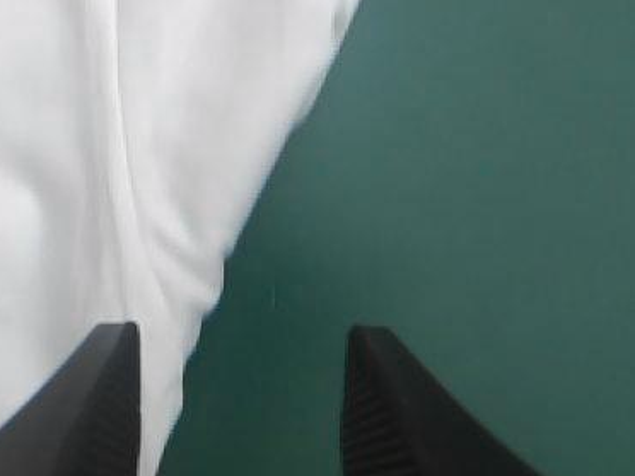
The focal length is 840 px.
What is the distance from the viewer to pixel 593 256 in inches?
9.97

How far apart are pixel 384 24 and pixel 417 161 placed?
1.60 inches

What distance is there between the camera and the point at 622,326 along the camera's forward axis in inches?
10.05

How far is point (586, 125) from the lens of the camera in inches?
9.89

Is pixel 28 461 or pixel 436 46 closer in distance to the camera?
pixel 28 461

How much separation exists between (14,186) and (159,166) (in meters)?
0.04

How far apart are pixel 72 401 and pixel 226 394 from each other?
15.2cm

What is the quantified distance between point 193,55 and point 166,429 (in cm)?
10.6

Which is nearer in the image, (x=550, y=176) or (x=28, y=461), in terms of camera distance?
(x=28, y=461)

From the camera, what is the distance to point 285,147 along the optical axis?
0.793 ft

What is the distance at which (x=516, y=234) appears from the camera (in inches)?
9.86

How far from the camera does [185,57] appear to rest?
0.778ft

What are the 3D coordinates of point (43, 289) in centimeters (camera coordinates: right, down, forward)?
(-7.7, 1.5, 23.4)

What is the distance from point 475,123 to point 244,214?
71 mm

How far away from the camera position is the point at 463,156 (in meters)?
0.25

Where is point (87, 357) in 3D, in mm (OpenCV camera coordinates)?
(-28, 15, 104)

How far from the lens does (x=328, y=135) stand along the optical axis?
24.3cm

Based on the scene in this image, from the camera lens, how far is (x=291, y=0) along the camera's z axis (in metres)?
0.24

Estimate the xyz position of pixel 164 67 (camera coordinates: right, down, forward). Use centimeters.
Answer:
(-4.4, -4.9, 23.6)

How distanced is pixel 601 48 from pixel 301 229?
101 mm

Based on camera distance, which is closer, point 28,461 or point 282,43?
point 28,461
